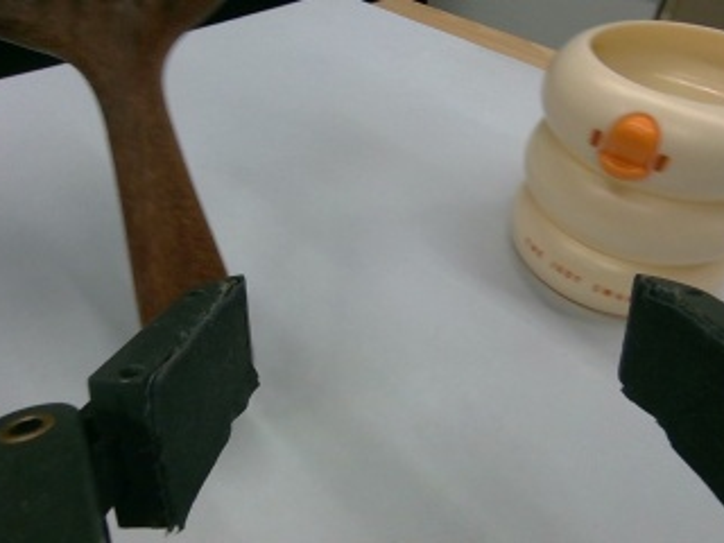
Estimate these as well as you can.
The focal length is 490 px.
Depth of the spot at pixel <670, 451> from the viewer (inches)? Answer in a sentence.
The camera sees the spot at pixel <670, 451> at a depth of 6.8 inches.
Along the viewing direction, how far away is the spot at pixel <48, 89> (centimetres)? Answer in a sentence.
The spot at pixel <48, 89> sits 36.8 centimetres from the camera.
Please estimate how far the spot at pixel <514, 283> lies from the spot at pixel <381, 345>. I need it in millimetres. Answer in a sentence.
Going straight from the spot at pixel <514, 283> to the spot at pixel <381, 345> covers 74 millimetres.
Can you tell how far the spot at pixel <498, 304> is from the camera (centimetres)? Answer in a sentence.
In camera coordinates, the spot at pixel <498, 304> has a depth of 22.3 centimetres.
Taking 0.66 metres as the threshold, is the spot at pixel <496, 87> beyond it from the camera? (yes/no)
no
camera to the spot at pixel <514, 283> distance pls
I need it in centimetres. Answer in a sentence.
The distance from the camera to the spot at pixel <514, 283> is 23.1 centimetres.
